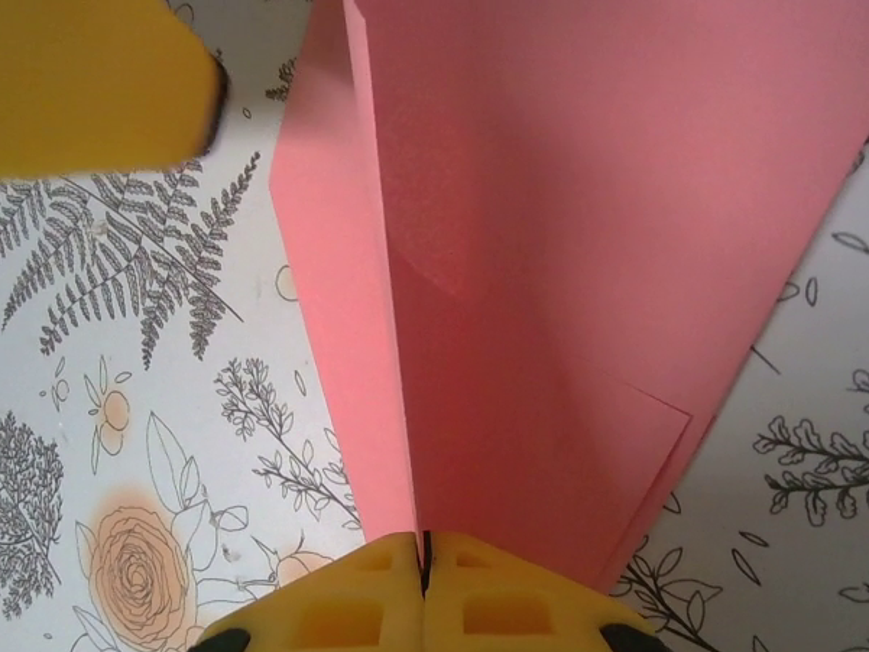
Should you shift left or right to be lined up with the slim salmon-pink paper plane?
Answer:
Right
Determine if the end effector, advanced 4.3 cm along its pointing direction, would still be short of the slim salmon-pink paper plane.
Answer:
No
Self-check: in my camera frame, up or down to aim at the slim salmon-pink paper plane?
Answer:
Up
